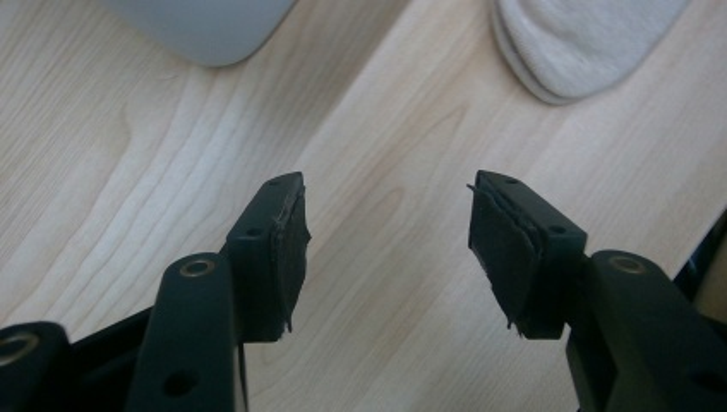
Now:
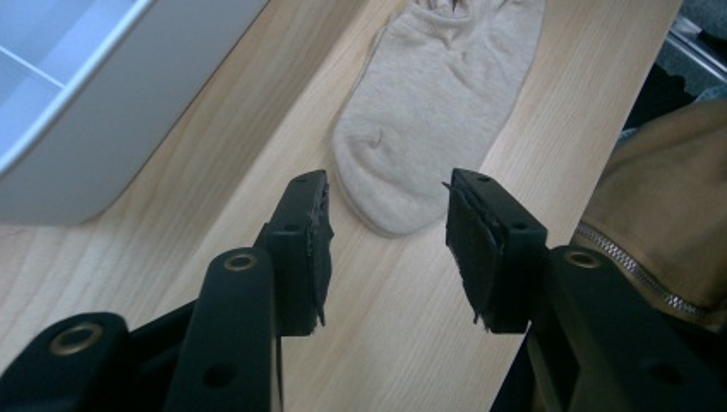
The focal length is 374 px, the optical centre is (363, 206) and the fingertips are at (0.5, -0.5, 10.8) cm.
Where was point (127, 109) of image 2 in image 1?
out of view
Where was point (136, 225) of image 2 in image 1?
[275, 82]
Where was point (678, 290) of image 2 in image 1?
out of view
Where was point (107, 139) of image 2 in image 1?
out of view
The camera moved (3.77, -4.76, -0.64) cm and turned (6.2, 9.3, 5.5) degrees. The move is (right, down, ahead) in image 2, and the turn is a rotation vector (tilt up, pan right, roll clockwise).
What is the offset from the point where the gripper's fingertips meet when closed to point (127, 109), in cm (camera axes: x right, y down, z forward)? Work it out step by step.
Same point in image 1: out of view, so can't triangulate
Estimated depth ≈ 14.3 cm
Right of the camera = (x - centre x) × depth / focal length = (127 - 363) × 14.3 / 374 = -9.0 cm
Down from the camera = (y - centre y) × depth / focal length = (109 - 206) × 14.3 / 374 = -3.7 cm
Offset = (right, down, depth) - fingertips = (-9.0, -3.7, 14.3) - (0.5, -0.5, 10.8) = (-9.5, -3.2, 3.5) cm
Between the fingers? no
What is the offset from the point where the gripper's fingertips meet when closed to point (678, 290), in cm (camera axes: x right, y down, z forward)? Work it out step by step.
Same point in image 1: out of view, so can't triangulate
Estimated depth ≈ 23.6 cm
Right of the camera ≈ 20.1 cm
Down from the camera ≈ 5.4 cm
Offset = (right, down, depth) - fingertips = (20.1, 5.4, 23.6) - (0.5, -0.5, 10.8) = (19.6, 5.9, 12.8) cm
Between the fingers? no
